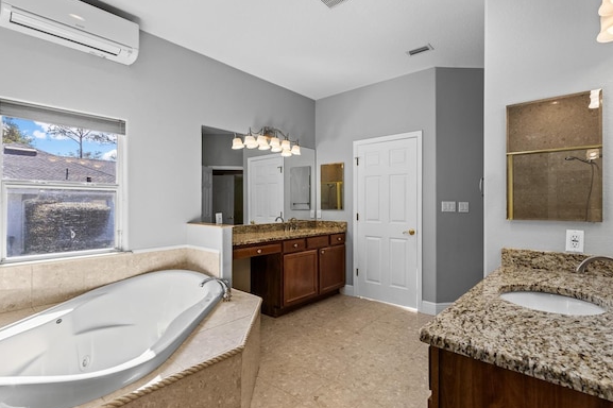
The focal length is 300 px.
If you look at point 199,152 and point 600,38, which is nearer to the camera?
point 600,38

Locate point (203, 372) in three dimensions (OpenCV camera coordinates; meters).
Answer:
(-0.45, 0.75, 1.36)

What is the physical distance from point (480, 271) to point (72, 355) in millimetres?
3484

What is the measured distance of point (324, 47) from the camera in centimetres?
284

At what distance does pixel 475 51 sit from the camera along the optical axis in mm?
2837

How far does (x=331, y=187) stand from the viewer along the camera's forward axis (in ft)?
13.3

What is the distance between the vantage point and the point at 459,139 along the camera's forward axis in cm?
319

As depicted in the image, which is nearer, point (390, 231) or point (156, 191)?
point (156, 191)

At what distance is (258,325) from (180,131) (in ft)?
6.11

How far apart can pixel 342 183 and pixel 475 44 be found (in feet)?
6.63

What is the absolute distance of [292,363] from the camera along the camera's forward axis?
2261 millimetres

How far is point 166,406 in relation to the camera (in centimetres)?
124

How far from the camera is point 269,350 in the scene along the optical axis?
97.8 inches

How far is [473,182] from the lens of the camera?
3.18 metres

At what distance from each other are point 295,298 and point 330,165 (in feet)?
5.88

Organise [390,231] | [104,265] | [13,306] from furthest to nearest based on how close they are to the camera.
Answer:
[390,231] > [104,265] > [13,306]

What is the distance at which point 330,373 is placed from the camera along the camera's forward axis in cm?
213

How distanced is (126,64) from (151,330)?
2068 mm

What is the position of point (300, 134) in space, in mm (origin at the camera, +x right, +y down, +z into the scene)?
(-75, -929, 4076)

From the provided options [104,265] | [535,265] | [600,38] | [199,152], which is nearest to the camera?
[600,38]

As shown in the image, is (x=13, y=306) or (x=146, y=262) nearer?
(x=13, y=306)

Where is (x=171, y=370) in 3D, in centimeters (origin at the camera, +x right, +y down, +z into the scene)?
(-57, 71, 131)

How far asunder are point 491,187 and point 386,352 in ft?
5.03
